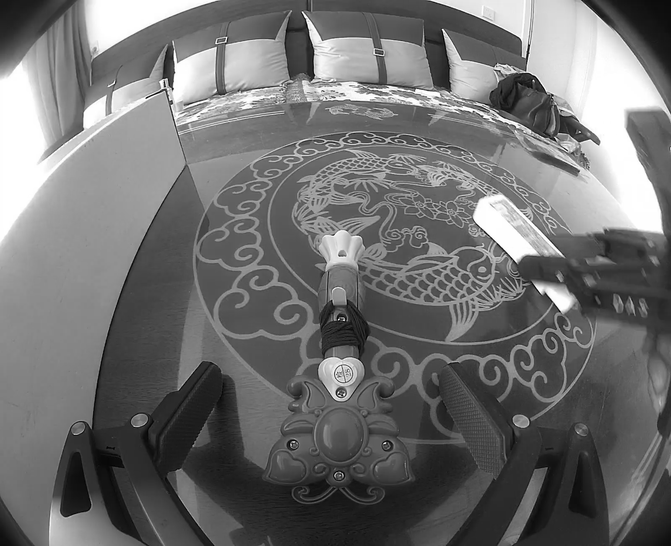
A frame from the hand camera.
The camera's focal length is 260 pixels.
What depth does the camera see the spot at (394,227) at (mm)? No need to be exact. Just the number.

172

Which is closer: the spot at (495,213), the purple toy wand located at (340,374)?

purple toy wand located at (340,374)

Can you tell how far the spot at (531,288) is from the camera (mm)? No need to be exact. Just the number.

142

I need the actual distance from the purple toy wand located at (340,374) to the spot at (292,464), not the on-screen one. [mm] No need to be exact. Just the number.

39

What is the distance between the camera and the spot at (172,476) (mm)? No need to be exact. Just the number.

81

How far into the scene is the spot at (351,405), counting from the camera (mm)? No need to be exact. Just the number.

87

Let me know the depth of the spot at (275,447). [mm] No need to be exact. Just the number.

80

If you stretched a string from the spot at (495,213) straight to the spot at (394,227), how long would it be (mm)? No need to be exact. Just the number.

83

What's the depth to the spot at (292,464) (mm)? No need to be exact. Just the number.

75

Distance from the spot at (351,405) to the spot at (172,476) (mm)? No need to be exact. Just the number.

94

